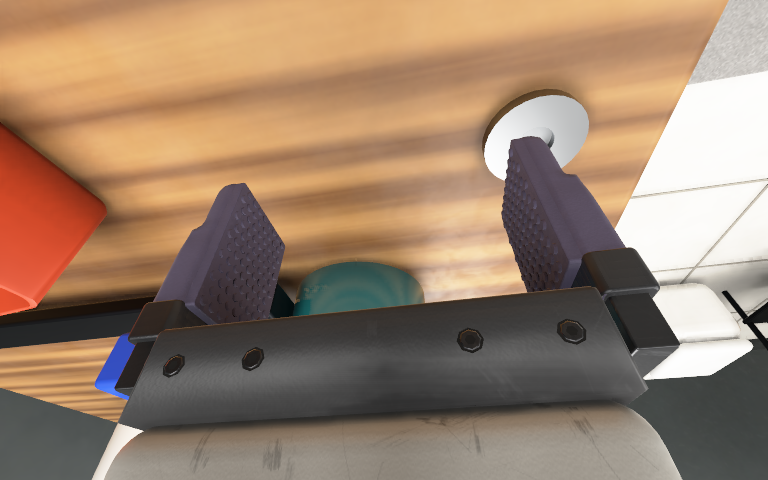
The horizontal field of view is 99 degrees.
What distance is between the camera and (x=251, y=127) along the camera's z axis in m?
0.21

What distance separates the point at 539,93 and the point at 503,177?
0.06 m

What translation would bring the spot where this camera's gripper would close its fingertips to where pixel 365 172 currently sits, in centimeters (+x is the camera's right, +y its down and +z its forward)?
(-1.2, -3.3, 10.9)

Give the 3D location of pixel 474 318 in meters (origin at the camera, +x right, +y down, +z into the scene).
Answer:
(0.017, 0.015, 0.064)

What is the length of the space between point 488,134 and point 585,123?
0.06 metres

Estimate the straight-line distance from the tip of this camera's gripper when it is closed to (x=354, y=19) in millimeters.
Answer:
104

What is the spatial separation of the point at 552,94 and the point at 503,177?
60 mm

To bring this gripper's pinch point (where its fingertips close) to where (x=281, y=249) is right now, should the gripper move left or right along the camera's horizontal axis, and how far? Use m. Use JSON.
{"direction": "left", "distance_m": 0.044}

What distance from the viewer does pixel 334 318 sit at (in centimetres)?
6.9

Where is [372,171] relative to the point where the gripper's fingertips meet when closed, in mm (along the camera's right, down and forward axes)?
(-7, -34, 109)

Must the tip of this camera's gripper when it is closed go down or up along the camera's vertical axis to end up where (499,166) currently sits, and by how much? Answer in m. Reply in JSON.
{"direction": "up", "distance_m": 0.035}

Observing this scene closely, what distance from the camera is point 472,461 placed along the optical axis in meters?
0.05

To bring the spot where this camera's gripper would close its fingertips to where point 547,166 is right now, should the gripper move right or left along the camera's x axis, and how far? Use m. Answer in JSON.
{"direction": "right", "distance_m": 0.049}

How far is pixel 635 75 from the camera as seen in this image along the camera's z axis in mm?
190

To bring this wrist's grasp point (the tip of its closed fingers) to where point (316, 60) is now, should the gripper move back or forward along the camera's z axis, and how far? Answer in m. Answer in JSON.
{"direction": "forward", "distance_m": 0.052}

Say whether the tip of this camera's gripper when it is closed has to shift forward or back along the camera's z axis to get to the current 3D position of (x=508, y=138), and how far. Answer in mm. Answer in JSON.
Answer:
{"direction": "forward", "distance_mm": 80}

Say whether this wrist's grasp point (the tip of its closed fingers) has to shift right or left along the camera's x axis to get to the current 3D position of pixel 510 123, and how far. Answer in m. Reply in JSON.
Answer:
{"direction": "right", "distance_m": 0.079}

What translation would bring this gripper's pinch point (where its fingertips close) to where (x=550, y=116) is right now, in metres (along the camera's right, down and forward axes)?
(0.102, -0.059, 0.069)

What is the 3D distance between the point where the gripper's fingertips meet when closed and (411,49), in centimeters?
10.1

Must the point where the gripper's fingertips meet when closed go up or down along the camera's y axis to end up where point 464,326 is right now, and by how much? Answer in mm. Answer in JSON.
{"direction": "down", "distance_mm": 32}
